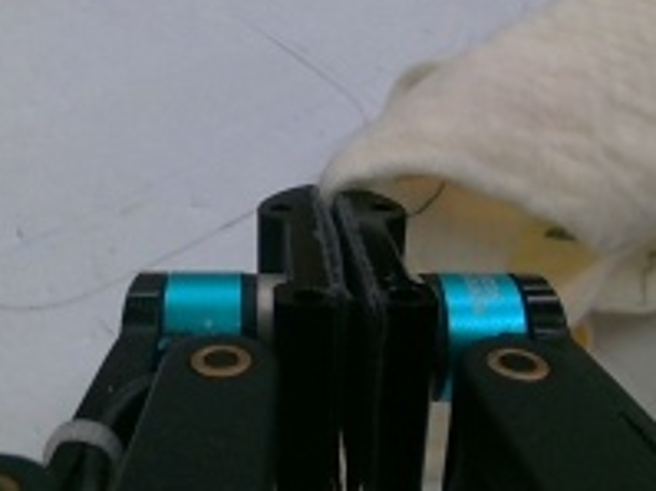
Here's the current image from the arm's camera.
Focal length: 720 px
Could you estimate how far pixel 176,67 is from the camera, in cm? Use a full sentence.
From where the picture was taken, pixel 176,67 is about 24.5 cm away.
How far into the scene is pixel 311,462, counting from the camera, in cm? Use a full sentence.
The camera sees pixel 311,462 at a depth of 7.9 cm.
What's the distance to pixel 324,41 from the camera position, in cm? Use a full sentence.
The estimated depth of pixel 324,41 from the camera is 27.4 cm.
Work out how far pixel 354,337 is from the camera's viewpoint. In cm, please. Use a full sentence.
The distance between the lens and pixel 354,337 is 8.0 cm.
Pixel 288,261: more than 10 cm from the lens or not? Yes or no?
no
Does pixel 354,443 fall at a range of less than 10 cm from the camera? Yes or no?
yes
